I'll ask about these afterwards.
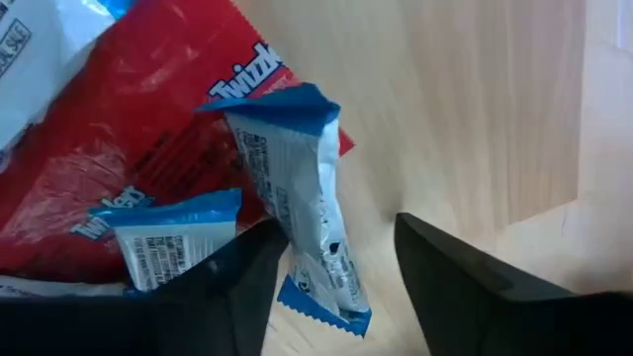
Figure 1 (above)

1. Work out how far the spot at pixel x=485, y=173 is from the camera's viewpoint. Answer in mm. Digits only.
102
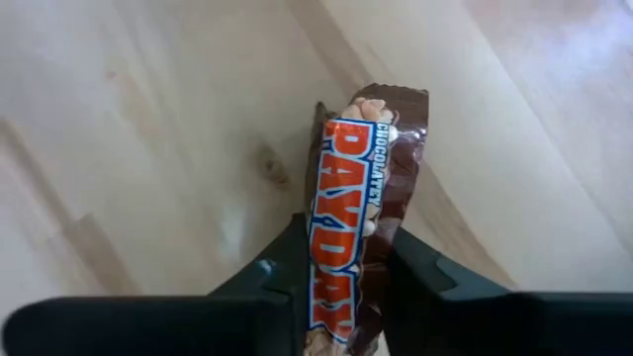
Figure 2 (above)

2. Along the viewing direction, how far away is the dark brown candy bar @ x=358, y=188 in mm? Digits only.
76
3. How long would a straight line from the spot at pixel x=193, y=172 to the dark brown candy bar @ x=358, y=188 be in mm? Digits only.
61
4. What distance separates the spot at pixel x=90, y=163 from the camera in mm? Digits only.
108
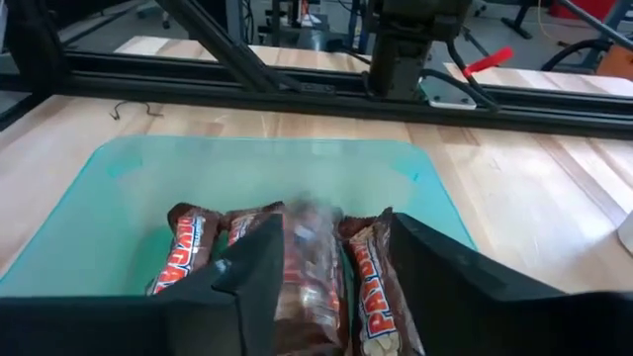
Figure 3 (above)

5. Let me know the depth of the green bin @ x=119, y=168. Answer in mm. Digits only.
178
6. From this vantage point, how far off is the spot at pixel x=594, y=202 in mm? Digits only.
271
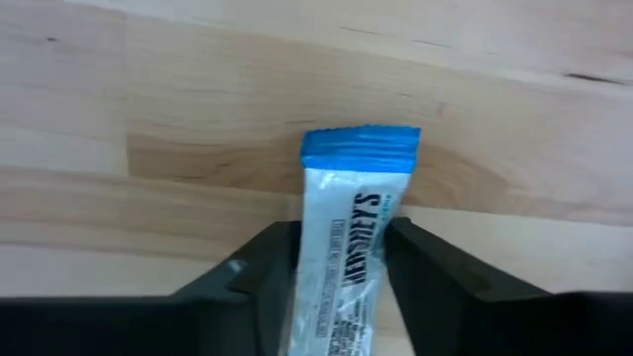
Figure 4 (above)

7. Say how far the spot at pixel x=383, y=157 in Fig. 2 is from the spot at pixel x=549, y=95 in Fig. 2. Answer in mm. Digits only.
80
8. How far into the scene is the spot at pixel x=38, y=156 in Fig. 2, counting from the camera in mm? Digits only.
108
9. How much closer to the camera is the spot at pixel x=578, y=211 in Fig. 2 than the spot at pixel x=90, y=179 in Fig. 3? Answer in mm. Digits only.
49
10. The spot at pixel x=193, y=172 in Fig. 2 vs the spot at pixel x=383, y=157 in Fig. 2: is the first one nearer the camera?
no
